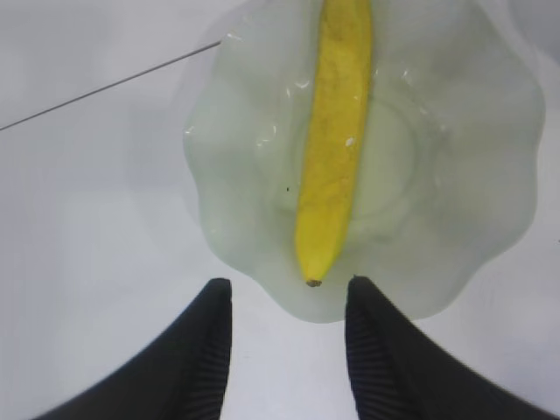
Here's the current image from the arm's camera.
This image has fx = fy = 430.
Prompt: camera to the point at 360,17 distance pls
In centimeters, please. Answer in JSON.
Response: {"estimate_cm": 26.6}

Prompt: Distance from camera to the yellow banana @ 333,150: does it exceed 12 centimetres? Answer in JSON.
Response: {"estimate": true}

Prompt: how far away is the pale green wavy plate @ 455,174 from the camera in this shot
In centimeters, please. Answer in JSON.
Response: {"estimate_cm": 29.3}

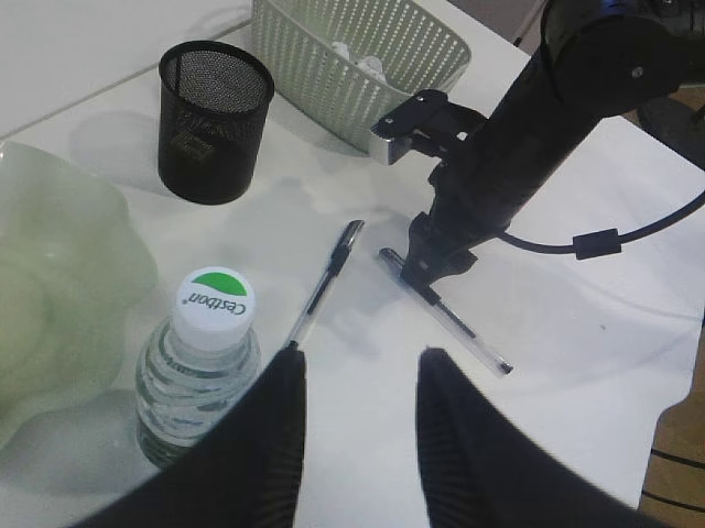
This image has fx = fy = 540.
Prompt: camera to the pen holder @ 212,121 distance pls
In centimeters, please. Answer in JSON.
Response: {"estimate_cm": 39.4}

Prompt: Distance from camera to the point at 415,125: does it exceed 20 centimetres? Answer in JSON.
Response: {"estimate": true}

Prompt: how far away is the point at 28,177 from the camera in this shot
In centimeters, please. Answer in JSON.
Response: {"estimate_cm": 37.4}

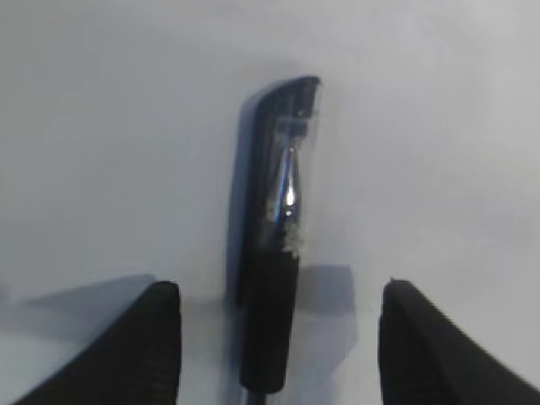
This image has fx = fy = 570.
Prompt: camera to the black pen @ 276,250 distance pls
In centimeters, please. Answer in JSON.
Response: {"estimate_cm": 12.0}

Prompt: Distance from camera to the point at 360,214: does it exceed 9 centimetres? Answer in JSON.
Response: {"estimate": true}

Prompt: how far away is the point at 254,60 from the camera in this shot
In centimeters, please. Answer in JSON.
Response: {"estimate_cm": 12.0}

